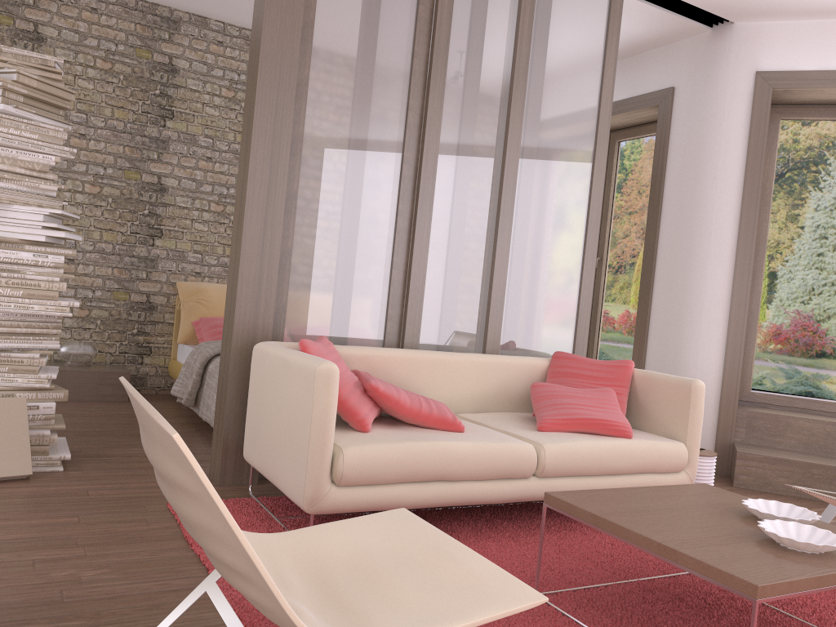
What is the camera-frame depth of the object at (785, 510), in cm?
249.9
